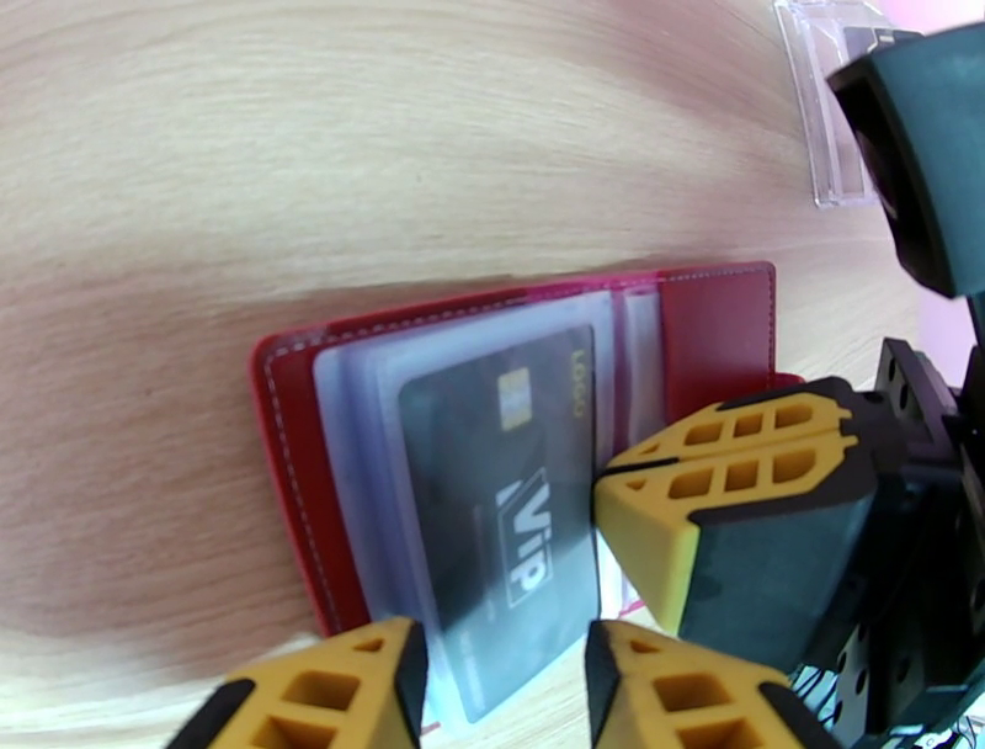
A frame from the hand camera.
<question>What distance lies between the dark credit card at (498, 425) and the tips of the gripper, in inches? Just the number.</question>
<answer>1.7</answer>
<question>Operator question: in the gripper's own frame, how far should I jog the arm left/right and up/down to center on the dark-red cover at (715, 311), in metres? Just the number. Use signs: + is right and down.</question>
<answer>(+0.063, -0.038)</answer>
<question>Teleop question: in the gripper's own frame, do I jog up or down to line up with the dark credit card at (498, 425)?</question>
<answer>up</answer>
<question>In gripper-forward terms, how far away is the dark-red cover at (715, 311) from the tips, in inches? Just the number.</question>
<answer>3.1</answer>
